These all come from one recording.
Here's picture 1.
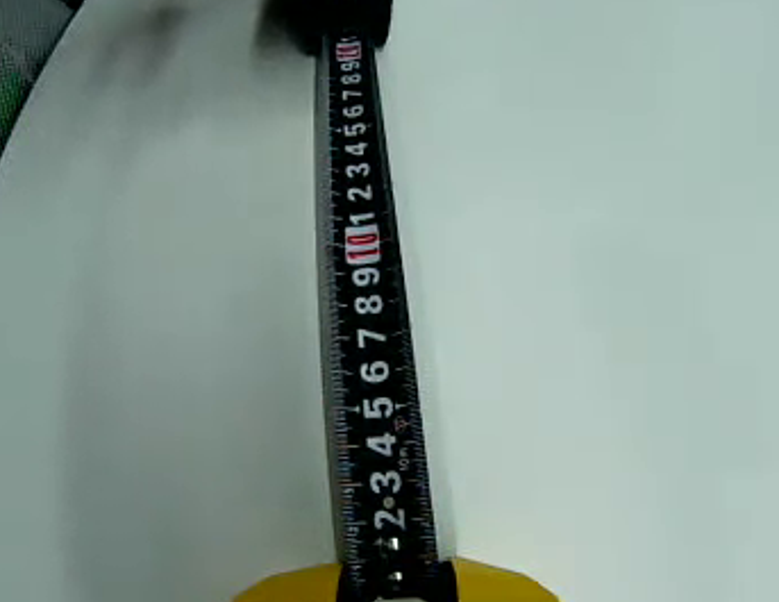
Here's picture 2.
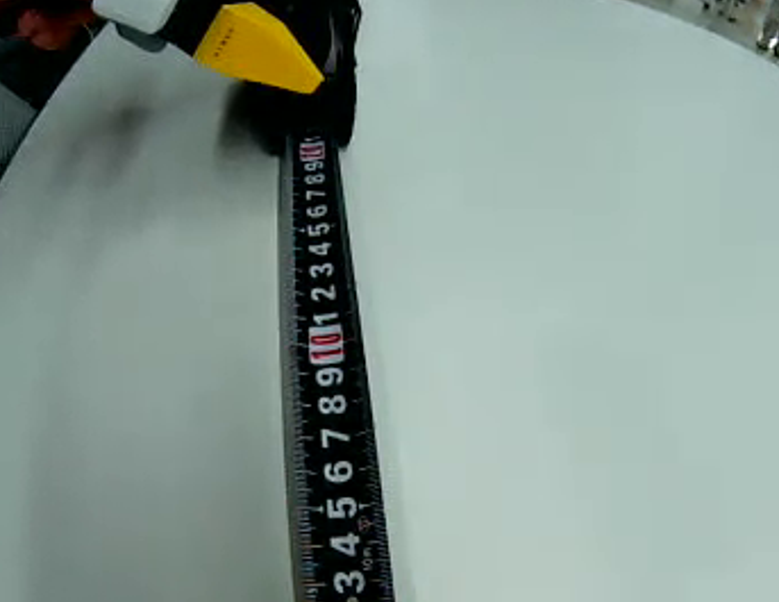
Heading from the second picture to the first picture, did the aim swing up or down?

down

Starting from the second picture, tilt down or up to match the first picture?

down

